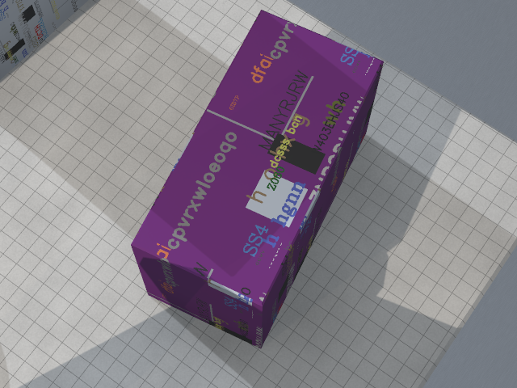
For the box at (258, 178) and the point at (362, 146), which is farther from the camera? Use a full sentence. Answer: In terms of distance to the camera, between the box at (258, 178) and the point at (362, 146) the larger belongs to the point at (362, 146).
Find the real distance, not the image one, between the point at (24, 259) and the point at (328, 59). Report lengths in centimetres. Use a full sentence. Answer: The point at (24, 259) and the point at (328, 59) are 17.5 centimeters apart.
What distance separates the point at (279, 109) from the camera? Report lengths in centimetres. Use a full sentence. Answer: Relative to the camera, the point at (279, 109) sits at a depth of 44.4 centimeters.
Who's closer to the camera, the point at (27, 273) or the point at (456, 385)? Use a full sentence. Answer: Looking at the point at (27, 273) and the point at (456, 385), the camera sits closer to the point at (27, 273).
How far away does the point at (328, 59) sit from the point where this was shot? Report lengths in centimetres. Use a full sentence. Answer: Along the camera's viewing axis, the point at (328, 59) is 45.3 centimeters out.
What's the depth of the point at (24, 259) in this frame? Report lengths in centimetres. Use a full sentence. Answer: From where the picture was taken, the point at (24, 259) is about 50.0 centimeters away.
